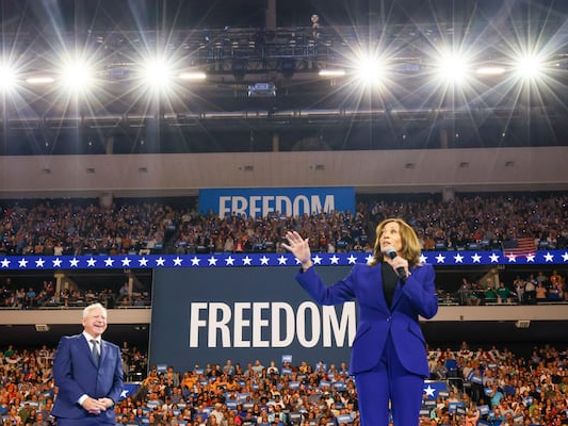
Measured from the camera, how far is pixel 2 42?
19.6 m

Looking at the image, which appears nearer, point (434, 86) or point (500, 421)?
point (500, 421)

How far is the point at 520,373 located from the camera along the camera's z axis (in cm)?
1919

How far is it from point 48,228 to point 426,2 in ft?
51.9

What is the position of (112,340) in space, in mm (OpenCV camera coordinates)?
(-6274, 4657, 24945)

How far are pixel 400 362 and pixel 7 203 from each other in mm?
28222

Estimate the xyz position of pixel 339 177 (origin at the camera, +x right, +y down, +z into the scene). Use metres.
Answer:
(2.23, -1.44, 27.64)

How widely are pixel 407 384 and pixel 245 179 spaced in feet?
80.6

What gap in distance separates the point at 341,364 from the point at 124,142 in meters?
13.3

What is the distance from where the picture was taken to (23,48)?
20.0m

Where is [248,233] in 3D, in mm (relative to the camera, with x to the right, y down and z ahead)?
(-1247, 736, 24262)

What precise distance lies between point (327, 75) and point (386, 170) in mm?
7990

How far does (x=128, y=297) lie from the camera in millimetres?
22825

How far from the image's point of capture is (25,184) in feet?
93.0

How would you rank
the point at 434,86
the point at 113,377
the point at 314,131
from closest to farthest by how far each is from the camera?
the point at 113,377, the point at 434,86, the point at 314,131

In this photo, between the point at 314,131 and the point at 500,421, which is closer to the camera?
the point at 500,421

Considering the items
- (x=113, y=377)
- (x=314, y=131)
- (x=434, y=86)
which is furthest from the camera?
(x=314, y=131)

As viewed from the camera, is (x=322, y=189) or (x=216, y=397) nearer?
(x=216, y=397)

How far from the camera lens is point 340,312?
836 inches

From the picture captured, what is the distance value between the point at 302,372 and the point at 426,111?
10.5 m

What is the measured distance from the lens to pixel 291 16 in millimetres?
21352

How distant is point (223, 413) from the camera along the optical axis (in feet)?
50.6

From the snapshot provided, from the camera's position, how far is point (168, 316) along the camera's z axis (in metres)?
21.6
